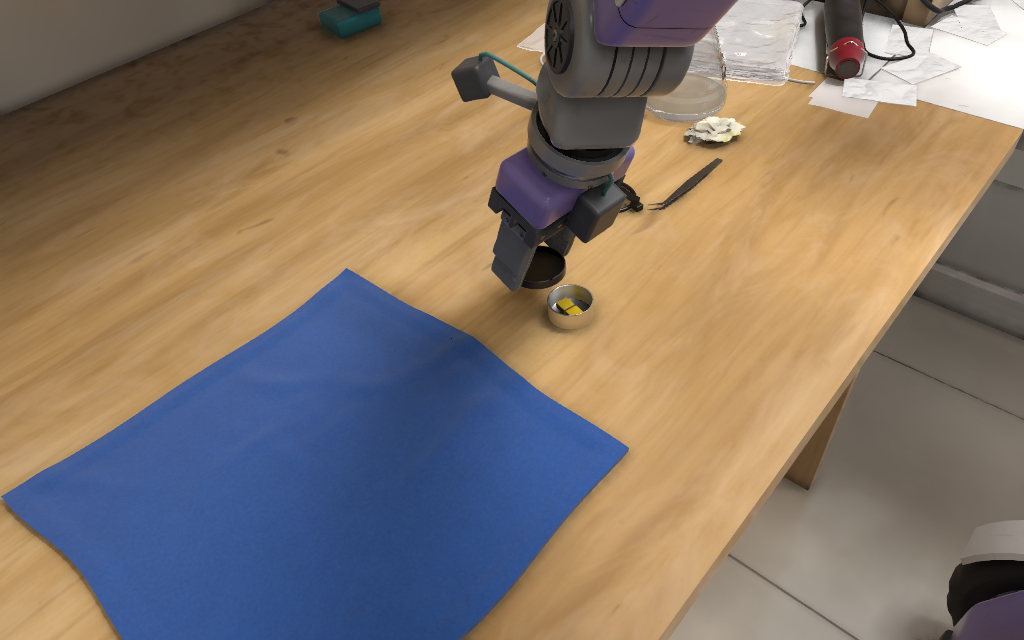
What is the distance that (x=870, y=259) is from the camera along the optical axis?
2.209ft

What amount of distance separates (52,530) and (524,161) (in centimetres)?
41.9

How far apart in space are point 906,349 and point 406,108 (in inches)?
47.71

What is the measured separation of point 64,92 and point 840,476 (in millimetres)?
1403

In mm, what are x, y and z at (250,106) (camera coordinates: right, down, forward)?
(-335, -274, 950)

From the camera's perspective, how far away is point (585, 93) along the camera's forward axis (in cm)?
42.0

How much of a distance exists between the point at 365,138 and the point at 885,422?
1.144 meters

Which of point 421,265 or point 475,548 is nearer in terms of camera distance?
point 475,548

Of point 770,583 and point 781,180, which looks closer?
point 781,180

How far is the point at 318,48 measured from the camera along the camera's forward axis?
105.9cm

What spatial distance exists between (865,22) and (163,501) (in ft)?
3.363

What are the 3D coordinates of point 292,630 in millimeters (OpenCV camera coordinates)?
(-137, 193, 461)

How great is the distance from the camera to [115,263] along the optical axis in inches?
29.07

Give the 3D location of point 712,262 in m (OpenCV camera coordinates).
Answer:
(0.185, -0.053, 0.684)

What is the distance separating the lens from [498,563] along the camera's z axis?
1.585 feet

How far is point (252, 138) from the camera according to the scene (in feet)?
2.931

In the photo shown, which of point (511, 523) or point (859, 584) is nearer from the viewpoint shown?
point (511, 523)

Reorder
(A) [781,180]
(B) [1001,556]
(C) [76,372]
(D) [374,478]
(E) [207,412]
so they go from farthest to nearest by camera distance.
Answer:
(B) [1001,556], (A) [781,180], (C) [76,372], (E) [207,412], (D) [374,478]

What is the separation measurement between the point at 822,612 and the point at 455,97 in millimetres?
980

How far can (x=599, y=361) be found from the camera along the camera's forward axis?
607 mm

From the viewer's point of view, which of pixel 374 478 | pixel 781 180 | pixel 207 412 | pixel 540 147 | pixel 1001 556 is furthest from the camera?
pixel 1001 556

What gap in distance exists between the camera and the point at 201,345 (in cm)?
64.9

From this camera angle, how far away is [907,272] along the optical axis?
658 millimetres
